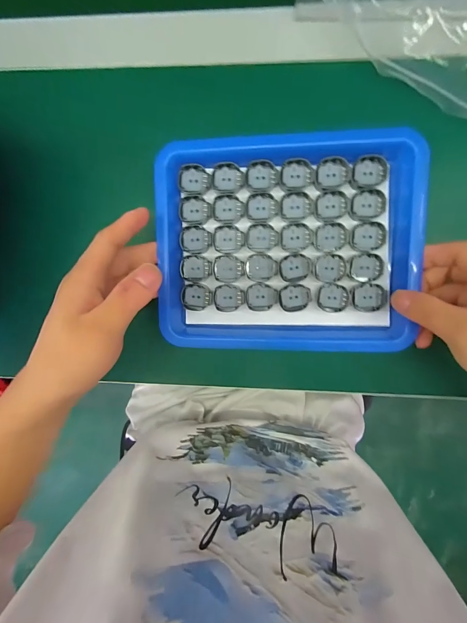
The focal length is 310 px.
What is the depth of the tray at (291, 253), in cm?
27.8
